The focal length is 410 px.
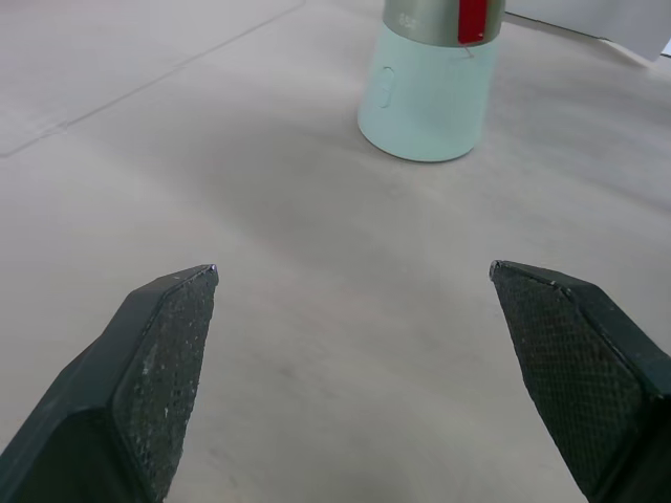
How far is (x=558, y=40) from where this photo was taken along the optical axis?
1.233ft

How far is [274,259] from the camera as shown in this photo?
0.619 ft

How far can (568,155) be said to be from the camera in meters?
0.258

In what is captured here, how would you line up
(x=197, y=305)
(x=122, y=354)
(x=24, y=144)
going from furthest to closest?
(x=24, y=144) > (x=197, y=305) > (x=122, y=354)

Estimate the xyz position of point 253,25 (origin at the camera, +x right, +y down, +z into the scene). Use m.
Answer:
(-0.075, -0.198, 0.362)

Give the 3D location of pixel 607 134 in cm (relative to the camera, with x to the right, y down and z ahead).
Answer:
(18.2, -7.8, 27.7)

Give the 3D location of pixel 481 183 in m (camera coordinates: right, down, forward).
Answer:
(0.082, -0.038, 0.237)

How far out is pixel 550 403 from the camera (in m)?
0.078

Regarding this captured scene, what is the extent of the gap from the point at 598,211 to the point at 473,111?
0.088 metres

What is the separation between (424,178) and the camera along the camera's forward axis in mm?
238

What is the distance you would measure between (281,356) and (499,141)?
200 mm

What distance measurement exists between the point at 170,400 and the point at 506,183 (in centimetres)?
22.0

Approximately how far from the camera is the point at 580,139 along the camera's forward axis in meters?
0.270

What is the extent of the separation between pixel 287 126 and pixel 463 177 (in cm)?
11.4

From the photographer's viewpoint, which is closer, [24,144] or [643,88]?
[24,144]

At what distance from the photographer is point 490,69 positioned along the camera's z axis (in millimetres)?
229

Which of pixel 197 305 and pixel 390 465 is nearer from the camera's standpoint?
pixel 197 305

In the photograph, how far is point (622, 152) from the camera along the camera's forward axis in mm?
263

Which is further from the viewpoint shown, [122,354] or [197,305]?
[197,305]

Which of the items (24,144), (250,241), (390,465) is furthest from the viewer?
(24,144)

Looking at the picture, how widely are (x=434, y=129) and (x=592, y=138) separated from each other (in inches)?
4.70

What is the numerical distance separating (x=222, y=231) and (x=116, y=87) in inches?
6.64

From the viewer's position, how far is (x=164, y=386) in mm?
68
